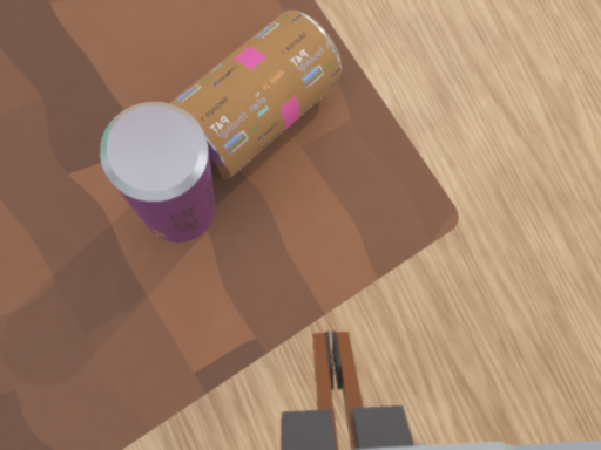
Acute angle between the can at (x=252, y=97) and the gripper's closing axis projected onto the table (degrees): 42°
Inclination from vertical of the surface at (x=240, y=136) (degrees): 47°
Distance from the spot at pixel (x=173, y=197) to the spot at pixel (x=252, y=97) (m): 0.12 m
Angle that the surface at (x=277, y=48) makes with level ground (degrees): 9°
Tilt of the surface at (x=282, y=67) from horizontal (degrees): 12°
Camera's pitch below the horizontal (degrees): 76°
